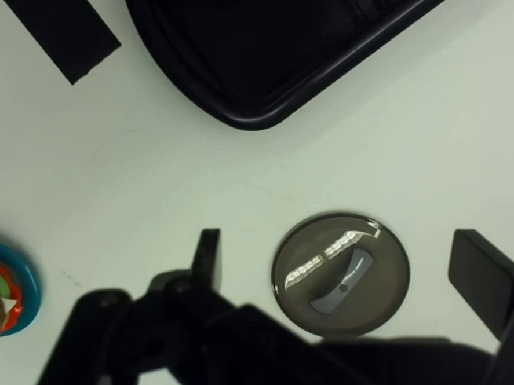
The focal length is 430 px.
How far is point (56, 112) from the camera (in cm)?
33.1
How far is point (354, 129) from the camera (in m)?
0.325
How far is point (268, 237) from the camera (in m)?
0.353
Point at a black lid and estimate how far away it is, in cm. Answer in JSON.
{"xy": [339, 268], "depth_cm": 35.2}
